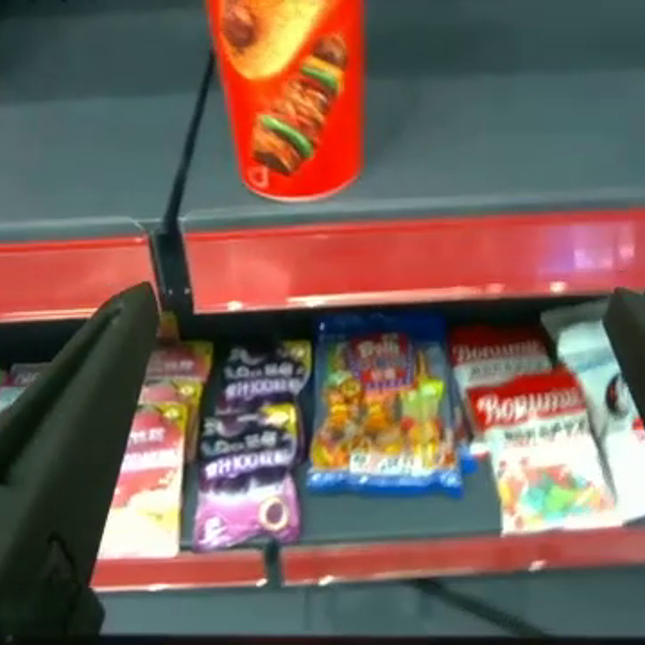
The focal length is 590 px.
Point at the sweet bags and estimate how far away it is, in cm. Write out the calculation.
Position in the image: (378, 404)
Opposite edges: (316, 404), (452, 404)
Size in pixels = 452 - 316 = 136 px
Real size ≈ 15.0 cm
Distance from the camera = focal length * real size / size in pixels = 590 * 15.0 / 136 = 65.1 cm
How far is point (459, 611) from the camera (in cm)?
91.1
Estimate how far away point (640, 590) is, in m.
0.93
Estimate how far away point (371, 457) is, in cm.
61.0
